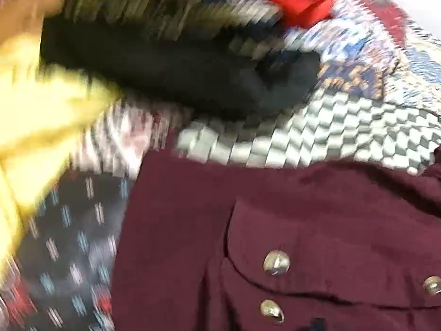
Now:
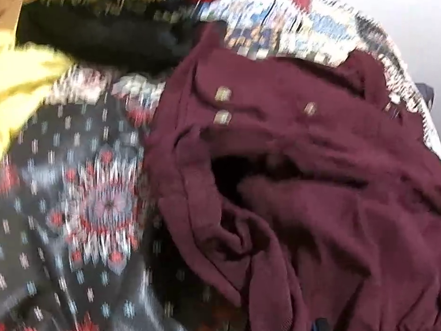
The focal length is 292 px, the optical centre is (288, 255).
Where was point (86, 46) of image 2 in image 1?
[133, 80]
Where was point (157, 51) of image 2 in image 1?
[235, 100]
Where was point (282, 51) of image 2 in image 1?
[387, 106]
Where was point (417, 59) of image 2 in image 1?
out of view
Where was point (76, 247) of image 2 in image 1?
out of view
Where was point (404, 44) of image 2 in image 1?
out of view
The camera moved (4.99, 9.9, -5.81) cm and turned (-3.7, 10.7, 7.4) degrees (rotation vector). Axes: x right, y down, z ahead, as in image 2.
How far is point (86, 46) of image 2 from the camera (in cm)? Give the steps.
Match in image 1: (133, 80)
Lens distortion: too large to triangulate
Depth by eye ≈ 20.1 cm
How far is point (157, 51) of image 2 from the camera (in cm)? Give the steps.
Match in image 1: (235, 100)
Lens distortion: too large to triangulate
Depth by eye ≈ 23.6 cm
